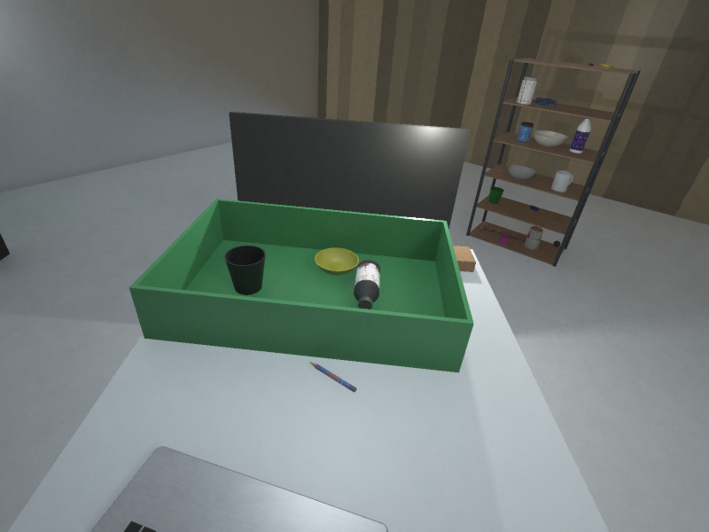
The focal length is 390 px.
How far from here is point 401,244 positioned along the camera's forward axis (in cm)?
103.5

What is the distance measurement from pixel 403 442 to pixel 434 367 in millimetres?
168

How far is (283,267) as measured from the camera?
0.98m

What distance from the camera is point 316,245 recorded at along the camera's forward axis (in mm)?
1058

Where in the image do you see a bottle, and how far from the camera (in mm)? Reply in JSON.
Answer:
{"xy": [367, 284], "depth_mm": 845}

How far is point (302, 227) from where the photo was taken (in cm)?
103.2

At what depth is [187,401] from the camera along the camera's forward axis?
2.085 feet

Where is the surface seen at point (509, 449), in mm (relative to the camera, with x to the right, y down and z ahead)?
(238, 282, 602)

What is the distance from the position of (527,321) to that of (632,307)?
659 millimetres

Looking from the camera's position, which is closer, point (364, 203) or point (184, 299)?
point (184, 299)

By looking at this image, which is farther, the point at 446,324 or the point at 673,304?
the point at 673,304

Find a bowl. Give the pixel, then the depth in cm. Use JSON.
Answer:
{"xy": [336, 261], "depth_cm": 101.1}

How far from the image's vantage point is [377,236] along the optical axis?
1028 millimetres

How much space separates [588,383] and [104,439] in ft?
5.65

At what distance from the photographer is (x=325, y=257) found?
39.57 inches

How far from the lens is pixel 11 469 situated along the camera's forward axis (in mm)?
1181

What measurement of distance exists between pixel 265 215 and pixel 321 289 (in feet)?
0.88

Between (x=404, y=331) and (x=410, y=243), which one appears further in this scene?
(x=410, y=243)

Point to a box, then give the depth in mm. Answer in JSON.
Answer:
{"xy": [464, 259], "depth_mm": 1015}

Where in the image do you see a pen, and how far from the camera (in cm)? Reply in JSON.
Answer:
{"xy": [334, 377], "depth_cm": 68.7}

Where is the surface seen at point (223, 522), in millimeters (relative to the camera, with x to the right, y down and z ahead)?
(-161, 315, 479)
